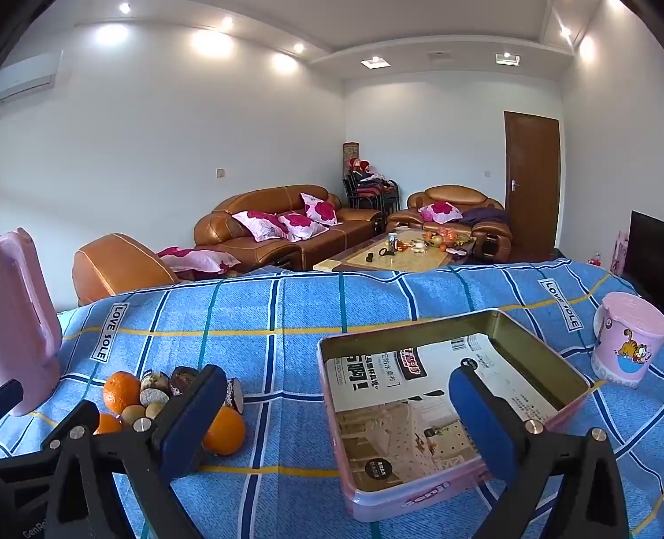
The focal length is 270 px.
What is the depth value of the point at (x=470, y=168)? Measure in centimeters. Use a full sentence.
The depth of the point at (x=470, y=168) is 341.3 cm.
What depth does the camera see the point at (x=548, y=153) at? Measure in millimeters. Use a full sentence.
Measured from the camera, the point at (x=548, y=153) is 2703 mm away.
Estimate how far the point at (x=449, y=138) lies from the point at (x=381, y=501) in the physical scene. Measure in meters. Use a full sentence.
Measured point to point, the point at (x=381, y=501) and the point at (x=449, y=138) are 4.302 m apart.
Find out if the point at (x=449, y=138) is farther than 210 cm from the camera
yes
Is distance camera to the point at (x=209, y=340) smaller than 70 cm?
yes
